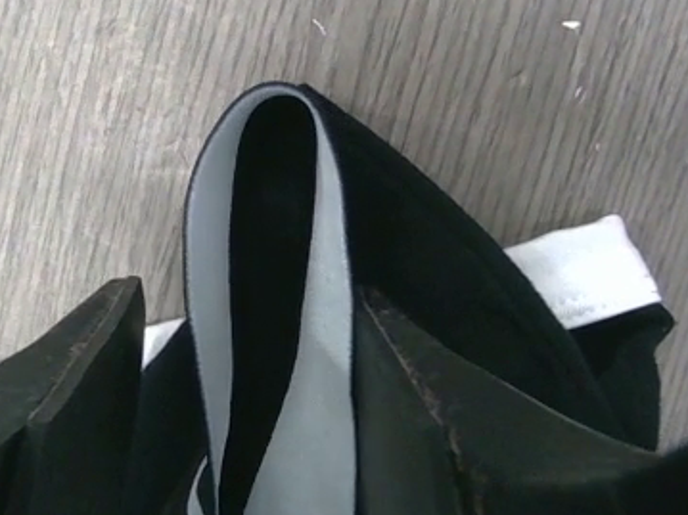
Tell me by how much the surface at [104, 270] is farther from the camera than the surface at [127, 332]. Tell me briefly.
Answer:
The gap is 4.7 cm.
For the surface at [556, 435] and the surface at [677, 328], whose distance to the camera is larger? Tell me briefly.
Answer:
The more distant is the surface at [677, 328].
For this photo, is the surface at [472, 458] or the surface at [466, 52] closer to the camera? Tell me briefly.
Answer:
That would be the surface at [472, 458].
Does the surface at [158, 60] lie beyond 7.6 cm of the camera? Yes or no?
Answer:
Yes
